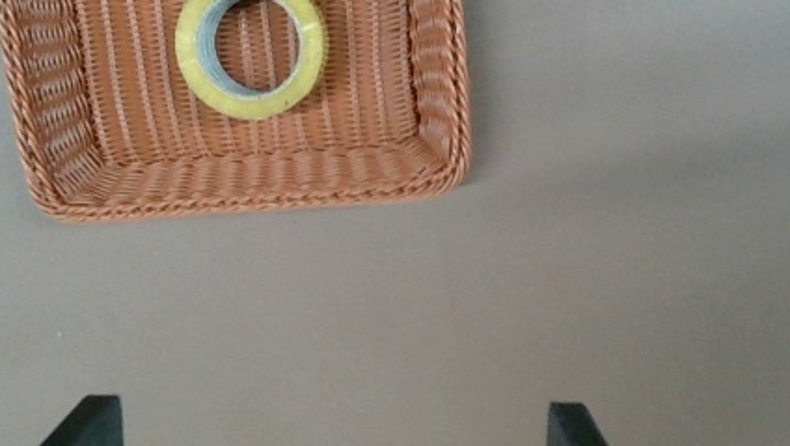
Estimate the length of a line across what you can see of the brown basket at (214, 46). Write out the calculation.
True size ≈ 34.5 cm
Edge pixels: (5, 64), (462, 26)
Size in pixels = sqrt((462 - 5)^2 + (64 - 26)^2) = 459 px
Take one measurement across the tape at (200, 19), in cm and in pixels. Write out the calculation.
True size ≈ 11.3 cm
Edge pixels: (176, 43), (325, 43)
Size in pixels = 325 - 176 = 149 px
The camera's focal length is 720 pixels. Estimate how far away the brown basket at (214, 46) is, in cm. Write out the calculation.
Distance from the camera = focal length * true size / size in pixels = 720 * 34.5 / 459 = 54.1 cm
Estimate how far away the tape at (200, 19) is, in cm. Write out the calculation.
Distance from the camera = focal length * true size / size in pixels = 720 * 11.3 / 149 = 54.6 cm
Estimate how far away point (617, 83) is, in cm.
59.4
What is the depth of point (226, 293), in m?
0.628
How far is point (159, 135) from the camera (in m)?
0.608
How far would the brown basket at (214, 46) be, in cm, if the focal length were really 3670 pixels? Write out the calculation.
Distance from the camera = focal length * true size / size in pixels = 3670 * 34.5 / 459 = 275.8 cm
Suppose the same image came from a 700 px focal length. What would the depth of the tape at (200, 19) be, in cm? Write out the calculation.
Distance from the camera = focal length * true size / size in pixels = 700 * 11.3 / 149 = 53.1 cm
